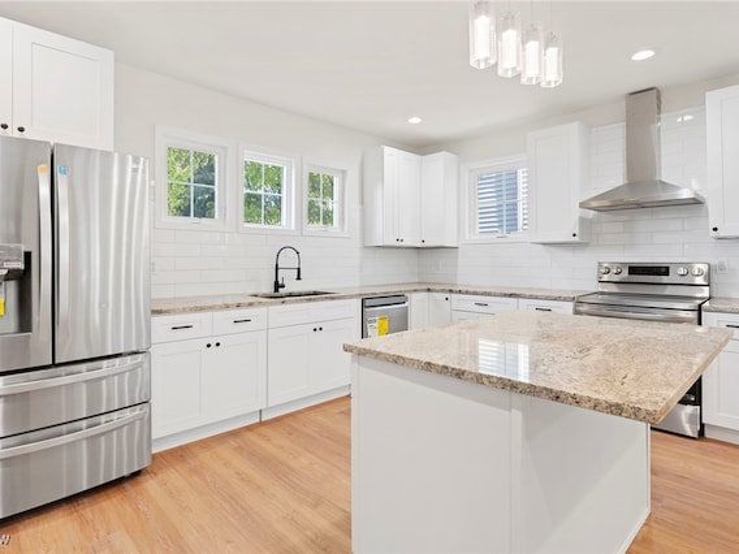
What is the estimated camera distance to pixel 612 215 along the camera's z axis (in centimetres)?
385

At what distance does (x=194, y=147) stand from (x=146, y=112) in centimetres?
42

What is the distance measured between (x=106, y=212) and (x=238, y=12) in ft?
4.35

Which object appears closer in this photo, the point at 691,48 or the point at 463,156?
the point at 691,48

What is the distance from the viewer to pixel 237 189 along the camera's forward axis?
11.7ft

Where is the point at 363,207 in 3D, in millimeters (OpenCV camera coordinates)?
(-69, -765, 4657)

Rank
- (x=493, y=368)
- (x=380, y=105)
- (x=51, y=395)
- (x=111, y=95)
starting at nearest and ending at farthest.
(x=493, y=368)
(x=51, y=395)
(x=111, y=95)
(x=380, y=105)

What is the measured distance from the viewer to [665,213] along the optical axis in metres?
3.58

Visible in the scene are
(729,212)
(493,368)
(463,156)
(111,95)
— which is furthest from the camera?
(463,156)

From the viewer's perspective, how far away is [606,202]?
11.3 ft

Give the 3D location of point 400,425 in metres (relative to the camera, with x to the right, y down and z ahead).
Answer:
(0.10, 0.50, 1.42)

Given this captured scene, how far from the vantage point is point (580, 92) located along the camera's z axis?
142 inches

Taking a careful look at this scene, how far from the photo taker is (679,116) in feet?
11.5

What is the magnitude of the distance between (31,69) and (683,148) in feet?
14.9

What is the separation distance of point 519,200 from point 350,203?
5.93 ft

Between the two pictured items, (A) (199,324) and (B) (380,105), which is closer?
(A) (199,324)

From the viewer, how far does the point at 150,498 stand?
2.12m

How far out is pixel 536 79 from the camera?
5.58 ft

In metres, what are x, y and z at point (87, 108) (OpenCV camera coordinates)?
(-1.63, -0.97, 2.39)

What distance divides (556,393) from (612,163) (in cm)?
358

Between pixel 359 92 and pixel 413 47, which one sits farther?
pixel 359 92

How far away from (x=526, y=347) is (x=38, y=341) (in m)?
2.17

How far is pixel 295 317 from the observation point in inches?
130
